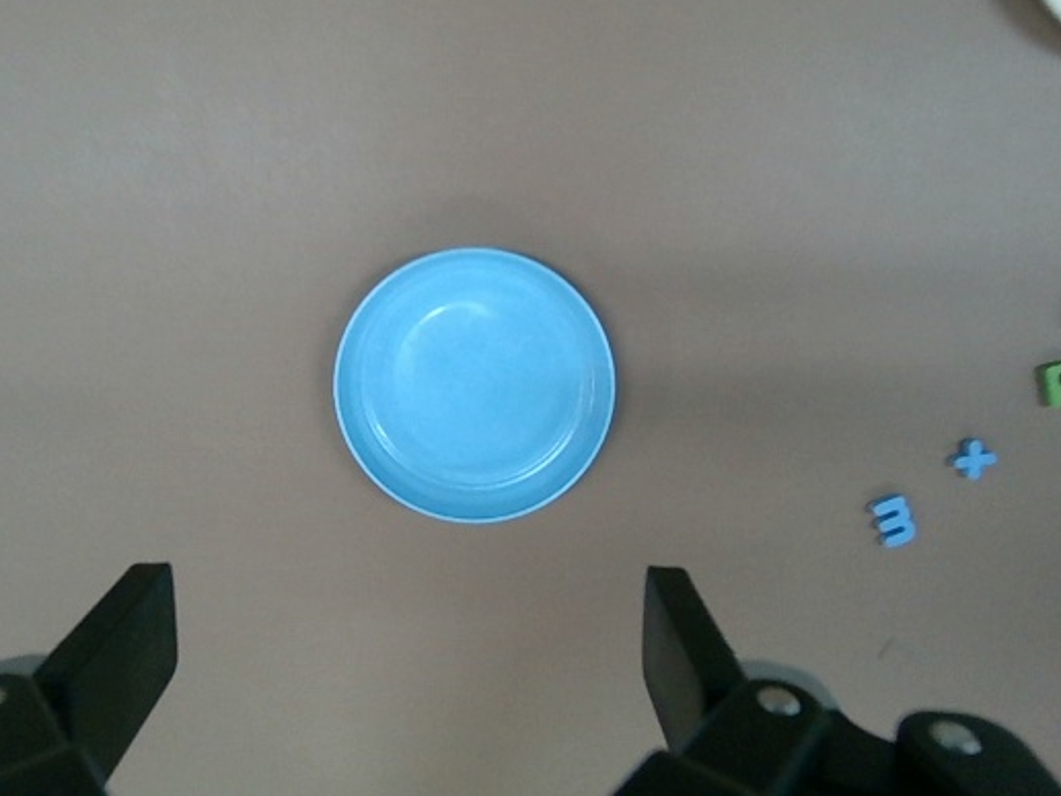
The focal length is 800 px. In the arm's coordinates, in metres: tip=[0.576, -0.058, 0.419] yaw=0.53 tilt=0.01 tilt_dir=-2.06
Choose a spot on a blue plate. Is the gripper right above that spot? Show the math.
Blue plate: at (473, 375)
Spot straight below the gripper: (453, 341)
Error right in the image ≈ 0.014 m
Error up in the image ≈ -0.026 m
Image right, in the arm's axes = (cos(yaw), sin(yaw)) = (cos(0.53), sin(0.53)) = (0.863, 0.506)
Image up, in the arm's axes = (-sin(yaw), cos(yaw)) = (-0.506, 0.863)
Move = error right × image right + error up × image up = 0.014 × (0.863, 0.506) + (-0.026) × (-0.506, 0.863) = (0.025, -0.015) m
Target = tip + move = (0.576, -0.058) + (0.025, -0.015) = (0.601, -0.073) m
Distance to move = √(0.025² + (-0.015)²) = 0.029 m
Lined up (within 0.02 m)? 0.029 ≥ 0.02, so no
